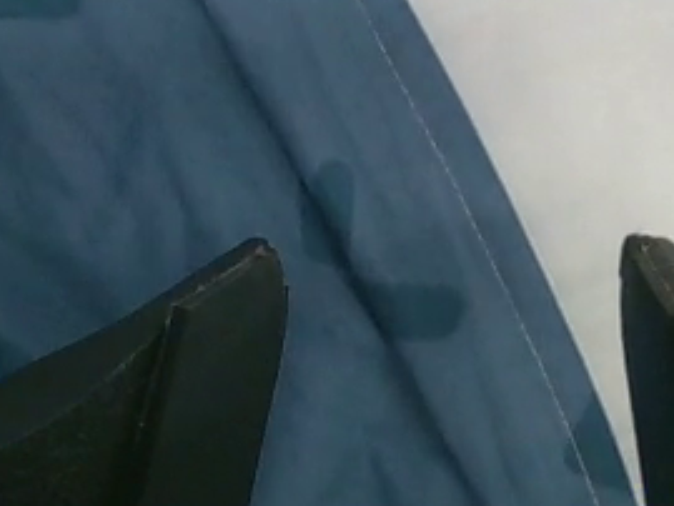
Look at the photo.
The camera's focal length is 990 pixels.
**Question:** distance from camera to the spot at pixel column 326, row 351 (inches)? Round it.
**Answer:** 8

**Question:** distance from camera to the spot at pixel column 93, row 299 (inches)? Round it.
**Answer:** 8

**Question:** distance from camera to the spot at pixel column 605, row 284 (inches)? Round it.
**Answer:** 8

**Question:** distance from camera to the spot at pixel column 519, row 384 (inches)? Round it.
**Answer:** 8

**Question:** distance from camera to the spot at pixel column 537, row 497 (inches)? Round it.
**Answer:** 8

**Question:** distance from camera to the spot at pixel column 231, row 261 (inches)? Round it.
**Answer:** 5

